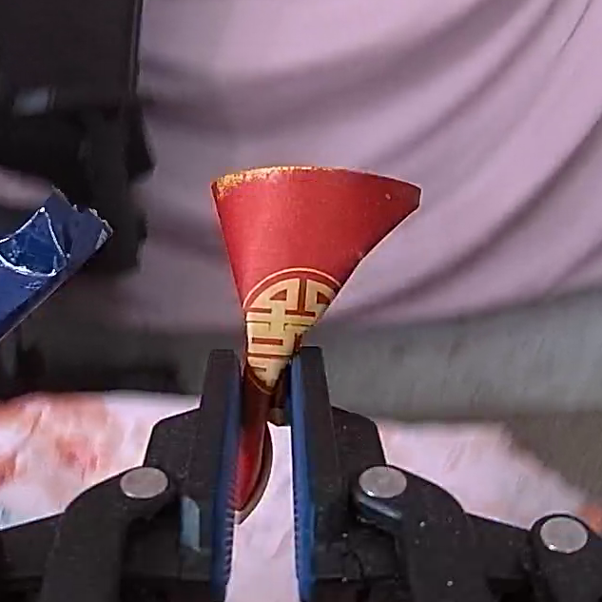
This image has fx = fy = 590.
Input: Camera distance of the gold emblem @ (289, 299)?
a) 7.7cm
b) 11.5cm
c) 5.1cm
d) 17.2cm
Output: b
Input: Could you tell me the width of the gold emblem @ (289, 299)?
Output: 1.4cm.
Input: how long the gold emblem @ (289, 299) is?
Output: 2.2cm.
